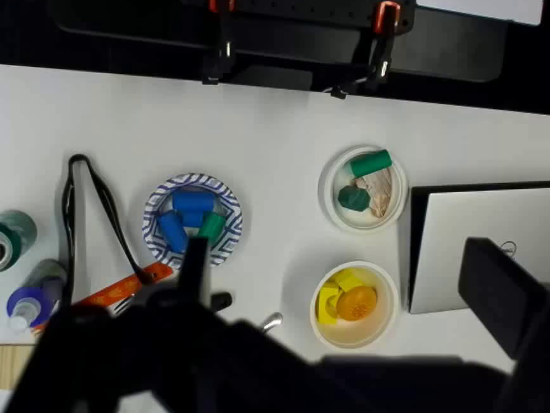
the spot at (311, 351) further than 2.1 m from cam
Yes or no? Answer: No.
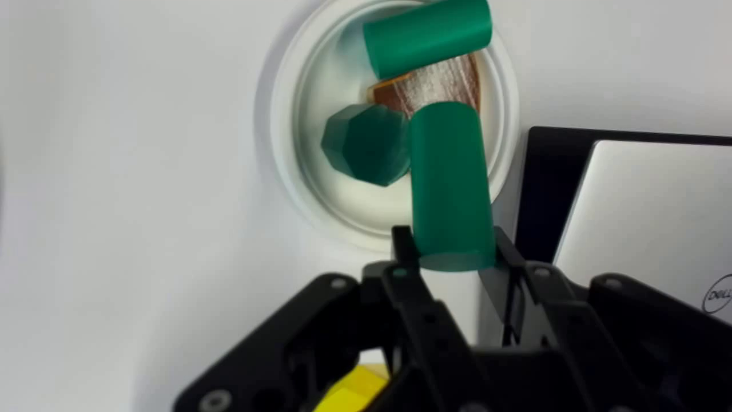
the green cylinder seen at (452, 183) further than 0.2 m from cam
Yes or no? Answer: No.
